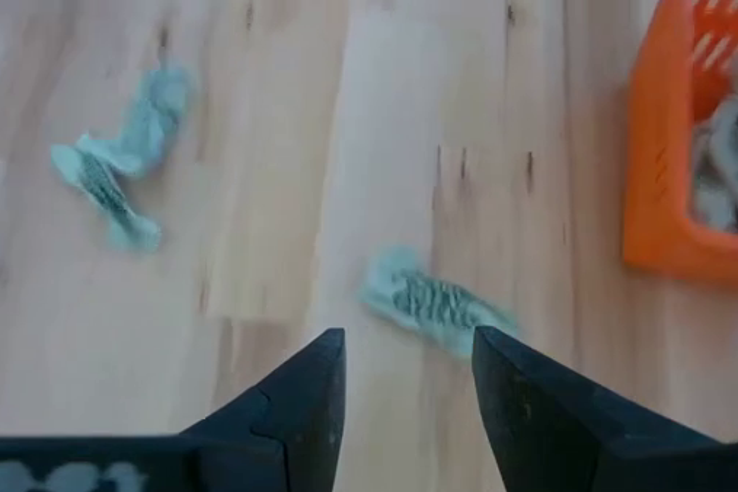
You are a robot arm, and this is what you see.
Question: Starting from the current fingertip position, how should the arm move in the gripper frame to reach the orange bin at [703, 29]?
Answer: 11.6 centimeters right, 8.0 centimeters up, 10.2 centimeters forward

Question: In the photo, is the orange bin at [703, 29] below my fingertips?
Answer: no

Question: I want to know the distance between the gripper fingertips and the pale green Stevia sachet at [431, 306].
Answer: 5.6 centimeters

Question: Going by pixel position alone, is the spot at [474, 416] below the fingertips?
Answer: yes

